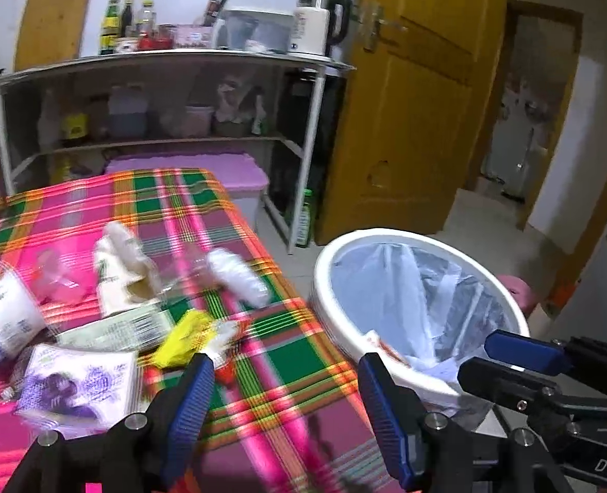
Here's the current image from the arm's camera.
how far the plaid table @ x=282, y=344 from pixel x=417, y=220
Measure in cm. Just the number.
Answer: 143.5
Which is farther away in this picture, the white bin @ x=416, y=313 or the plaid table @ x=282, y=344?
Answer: white bin
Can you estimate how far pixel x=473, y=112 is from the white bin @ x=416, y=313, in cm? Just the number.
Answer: 134.5
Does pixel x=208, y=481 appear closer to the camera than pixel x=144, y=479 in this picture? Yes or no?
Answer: no
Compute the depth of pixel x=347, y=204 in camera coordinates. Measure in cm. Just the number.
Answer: 125.2
